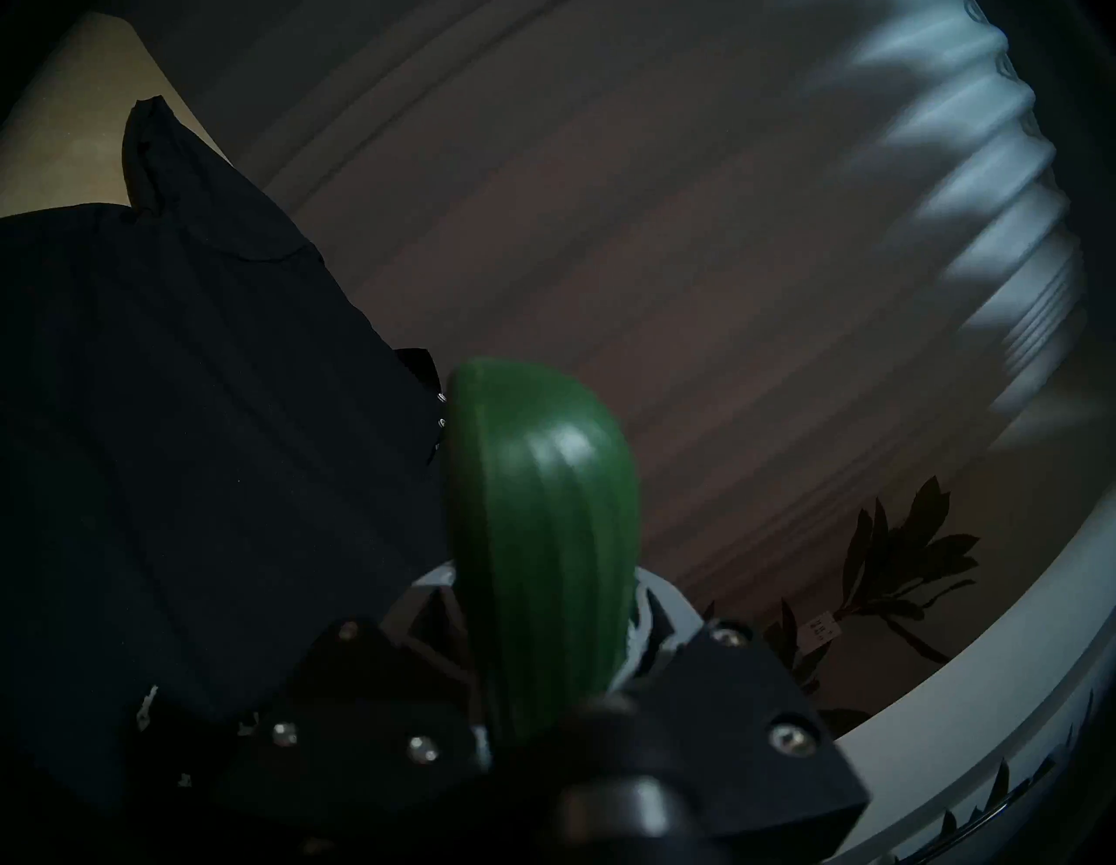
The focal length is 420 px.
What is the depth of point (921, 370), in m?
1.127
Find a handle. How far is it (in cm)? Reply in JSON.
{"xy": [542, 543], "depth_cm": 6.6}
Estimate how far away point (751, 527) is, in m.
1.261
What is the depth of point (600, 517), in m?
0.070
